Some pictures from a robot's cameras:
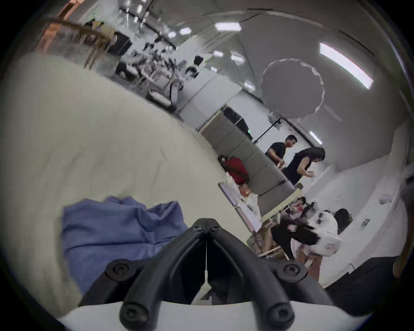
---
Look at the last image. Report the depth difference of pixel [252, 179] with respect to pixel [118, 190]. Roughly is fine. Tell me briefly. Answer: Along the optical axis, pixel [252, 179] is offset behind pixel [118, 190] by 31 inches.
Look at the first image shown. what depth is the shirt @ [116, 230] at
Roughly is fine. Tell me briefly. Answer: The shirt @ [116, 230] has a depth from the camera of 6 inches.
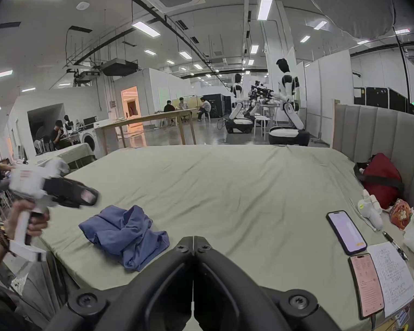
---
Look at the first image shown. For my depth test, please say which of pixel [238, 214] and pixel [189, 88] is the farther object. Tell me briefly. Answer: Checking pixel [238, 214] against pixel [189, 88], the farther from the camera turns out to be pixel [189, 88].
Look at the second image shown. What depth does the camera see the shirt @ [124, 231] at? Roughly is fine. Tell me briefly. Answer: The estimated depth of the shirt @ [124, 231] from the camera is 12 inches.
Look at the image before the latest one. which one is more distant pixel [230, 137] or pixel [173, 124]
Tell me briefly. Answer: Of pixel [230, 137] and pixel [173, 124], the more distant from the viewpoint is pixel [230, 137].
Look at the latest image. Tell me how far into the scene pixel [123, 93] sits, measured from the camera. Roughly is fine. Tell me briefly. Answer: Pixel [123, 93] appears at a camera distance of 265 inches.
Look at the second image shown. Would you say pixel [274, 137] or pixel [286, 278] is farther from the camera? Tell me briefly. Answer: Of pixel [274, 137] and pixel [286, 278], the one farther from the camera is pixel [274, 137].
